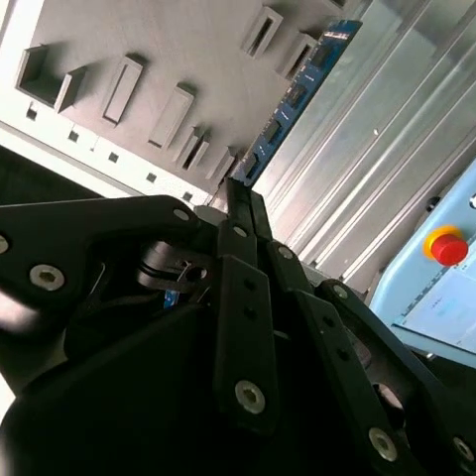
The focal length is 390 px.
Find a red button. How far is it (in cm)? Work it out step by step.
Location: (448, 248)
Edges: (434, 242), (464, 258)
Size in the image = √((464 − 434)² + (258 − 242)²) = 34 px
Actual size ≈ 3.0 cm
Distance from the camera = focal length × actual size / size in the image = 390 × 3.0 / 34 = 34.4 cm
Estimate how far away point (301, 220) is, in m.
0.40
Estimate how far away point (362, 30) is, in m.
0.32
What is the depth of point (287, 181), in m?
0.38
